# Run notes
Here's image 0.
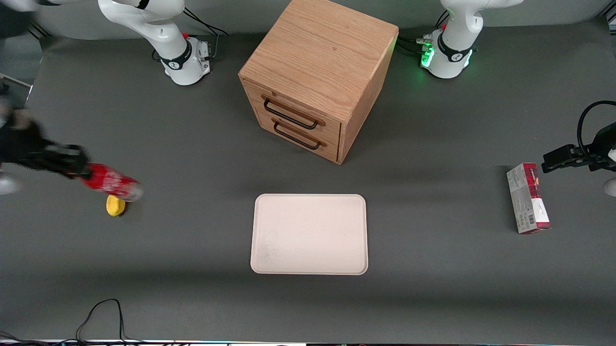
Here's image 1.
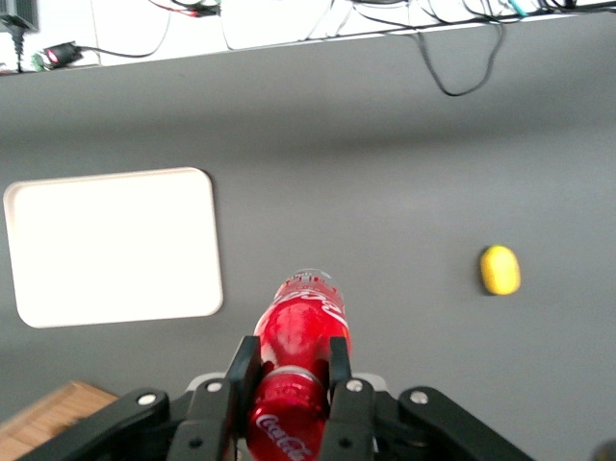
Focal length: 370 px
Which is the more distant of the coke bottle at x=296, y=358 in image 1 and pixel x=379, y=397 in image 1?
The coke bottle at x=296, y=358 in image 1
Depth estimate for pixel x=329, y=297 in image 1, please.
18.7 cm
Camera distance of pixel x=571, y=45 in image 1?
63.8 cm
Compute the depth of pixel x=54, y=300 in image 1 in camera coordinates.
67.2 cm
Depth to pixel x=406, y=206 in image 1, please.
65.5 cm
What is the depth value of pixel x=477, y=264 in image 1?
65.8 cm
